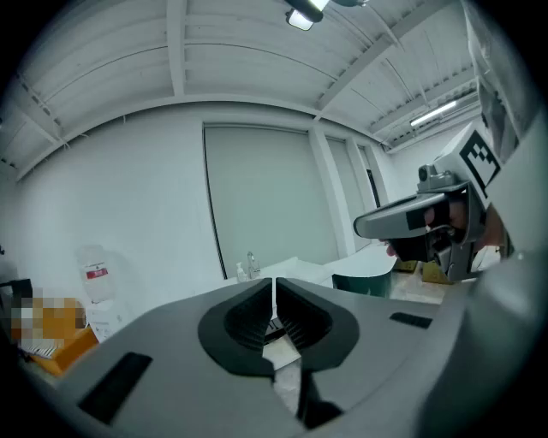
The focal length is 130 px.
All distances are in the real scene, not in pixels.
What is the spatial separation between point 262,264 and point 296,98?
7.292ft

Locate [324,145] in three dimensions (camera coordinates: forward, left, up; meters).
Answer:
(1.759, -0.785, 1.102)

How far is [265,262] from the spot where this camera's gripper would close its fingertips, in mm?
1307

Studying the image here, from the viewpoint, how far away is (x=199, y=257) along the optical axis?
97.2 cm

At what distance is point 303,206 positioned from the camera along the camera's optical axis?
1627mm

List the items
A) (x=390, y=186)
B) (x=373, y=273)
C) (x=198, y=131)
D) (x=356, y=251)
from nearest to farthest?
(x=373, y=273), (x=198, y=131), (x=356, y=251), (x=390, y=186)

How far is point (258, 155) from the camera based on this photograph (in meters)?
1.473

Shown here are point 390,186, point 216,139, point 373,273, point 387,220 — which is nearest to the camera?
point 387,220

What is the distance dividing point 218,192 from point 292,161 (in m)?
1.045

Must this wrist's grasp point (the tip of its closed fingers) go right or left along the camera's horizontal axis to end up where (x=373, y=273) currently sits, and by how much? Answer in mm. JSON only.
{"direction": "right", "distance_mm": 874}

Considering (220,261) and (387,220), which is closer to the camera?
(387,220)

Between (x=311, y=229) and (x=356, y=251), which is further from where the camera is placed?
(x=356, y=251)

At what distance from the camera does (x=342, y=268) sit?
3.992ft

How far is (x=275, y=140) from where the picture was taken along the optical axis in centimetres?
160.4

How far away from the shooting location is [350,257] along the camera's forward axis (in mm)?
1492

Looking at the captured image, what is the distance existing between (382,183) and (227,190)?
3.205 meters

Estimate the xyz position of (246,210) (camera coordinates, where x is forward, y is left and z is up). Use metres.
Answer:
(1.338, 0.290, 0.079)

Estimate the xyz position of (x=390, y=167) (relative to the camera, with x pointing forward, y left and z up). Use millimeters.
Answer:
(2761, -3255, 1411)

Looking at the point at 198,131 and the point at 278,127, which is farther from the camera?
the point at 278,127

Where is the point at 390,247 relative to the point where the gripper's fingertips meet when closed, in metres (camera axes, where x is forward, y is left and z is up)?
(0.026, -0.149, 0.013)

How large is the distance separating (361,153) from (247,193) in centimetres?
287.3

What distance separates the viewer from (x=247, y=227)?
4.334 ft

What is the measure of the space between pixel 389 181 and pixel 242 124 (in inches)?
136.10

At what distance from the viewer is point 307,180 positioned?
1.716 metres

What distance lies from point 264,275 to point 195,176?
1089 mm

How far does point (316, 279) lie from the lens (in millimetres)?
828

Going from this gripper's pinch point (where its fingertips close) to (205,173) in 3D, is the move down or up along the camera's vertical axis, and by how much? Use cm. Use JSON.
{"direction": "up", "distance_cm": 48.0}
